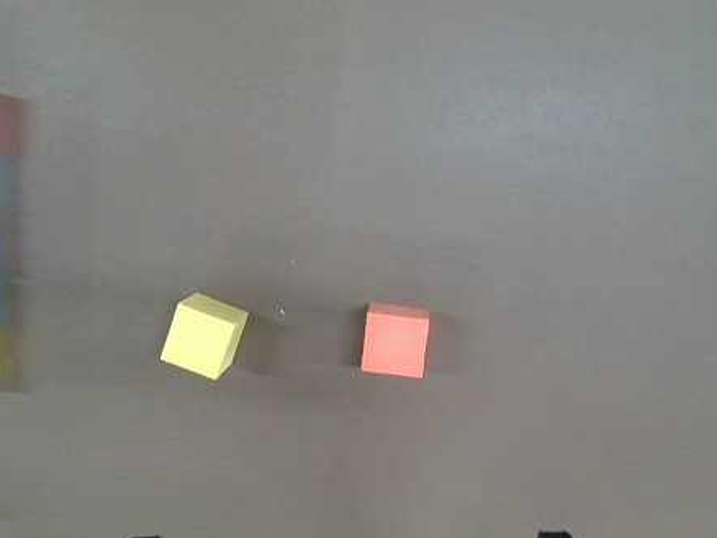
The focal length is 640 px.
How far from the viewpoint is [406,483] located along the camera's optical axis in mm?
703

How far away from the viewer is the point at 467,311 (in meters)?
0.673

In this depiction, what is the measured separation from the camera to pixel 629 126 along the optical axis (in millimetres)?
635

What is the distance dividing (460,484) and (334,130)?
0.412 meters

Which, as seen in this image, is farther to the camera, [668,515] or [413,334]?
[668,515]

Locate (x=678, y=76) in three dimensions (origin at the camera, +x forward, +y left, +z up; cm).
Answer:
(62.4, -31.9, 19.2)

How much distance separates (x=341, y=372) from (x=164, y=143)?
11.92 inches

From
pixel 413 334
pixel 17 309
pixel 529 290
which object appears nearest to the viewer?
pixel 413 334

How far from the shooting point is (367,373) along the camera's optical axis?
69.0cm

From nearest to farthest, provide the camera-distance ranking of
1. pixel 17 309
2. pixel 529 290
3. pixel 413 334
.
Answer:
1. pixel 413 334
2. pixel 529 290
3. pixel 17 309

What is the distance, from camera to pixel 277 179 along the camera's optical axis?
67.0 cm

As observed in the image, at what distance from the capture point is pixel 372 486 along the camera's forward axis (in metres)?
0.707

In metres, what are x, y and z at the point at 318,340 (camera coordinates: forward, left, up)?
(0.689, 0.043, -0.079)

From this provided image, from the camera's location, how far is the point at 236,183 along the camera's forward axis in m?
0.673

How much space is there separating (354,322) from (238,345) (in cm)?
13.0

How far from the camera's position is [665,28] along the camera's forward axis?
620mm

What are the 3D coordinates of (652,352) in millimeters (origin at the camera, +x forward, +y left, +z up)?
(662, -318, -90)

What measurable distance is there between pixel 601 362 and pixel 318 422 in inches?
12.52

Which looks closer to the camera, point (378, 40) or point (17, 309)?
point (378, 40)

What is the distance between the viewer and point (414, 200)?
0.661m

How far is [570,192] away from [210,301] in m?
0.391

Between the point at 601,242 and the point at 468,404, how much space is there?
0.734 feet
